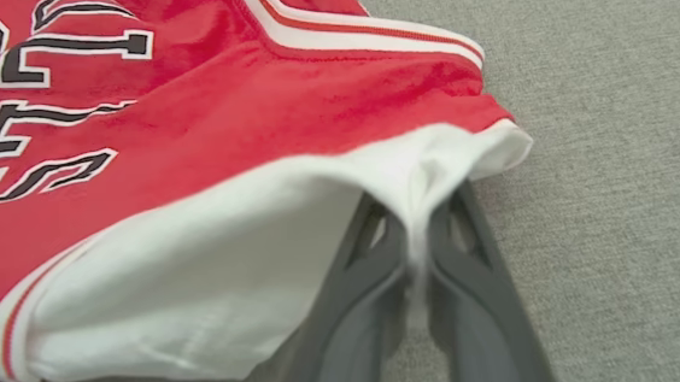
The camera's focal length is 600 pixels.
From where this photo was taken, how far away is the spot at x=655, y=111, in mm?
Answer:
That's 204 mm.
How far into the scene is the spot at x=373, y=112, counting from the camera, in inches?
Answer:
Its depth is about 8.3 in.
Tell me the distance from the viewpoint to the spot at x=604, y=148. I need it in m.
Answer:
Maybe 0.197 m.
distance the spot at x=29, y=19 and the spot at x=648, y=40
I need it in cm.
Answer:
Somewhere around 27.6 cm.
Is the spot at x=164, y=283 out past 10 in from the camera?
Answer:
No.
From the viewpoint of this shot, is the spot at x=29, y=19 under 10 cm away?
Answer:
No.
